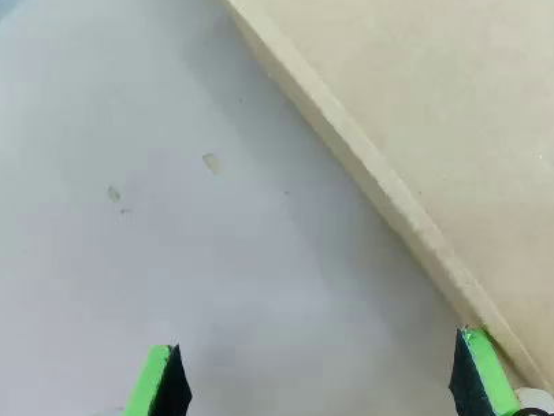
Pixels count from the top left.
> Tell me the distance from the viewpoint to the pale bench at column 115, row 218.
[A] 264 millimetres [B] 129 millimetres
A
> In three-dimensional space, how far apart are the pale bench at column 115, row 218 and the box at column 525, row 70?
[A] 107 millimetres [B] 219 millimetres [C] 446 millimetres
B
> What depth does the camera see the point at column 515, row 244 at?
[A] 32 millimetres [B] 120 millimetres [C] 78 millimetres [D] 50 millimetres
B
> How far is the box at column 525, row 70 from me, looking through this camera?
[A] 62 millimetres [B] 362 millimetres [C] 112 millimetres [D] 201 millimetres
C
> I'd like to know which is nearer the camera: the point at column 387, row 127 or the point at column 264, row 145.
[A] the point at column 264, row 145 [B] the point at column 387, row 127
B
> Along the viewing direction, how far away is the point at column 142, row 184?
[A] 263 millimetres [B] 131 millimetres
A
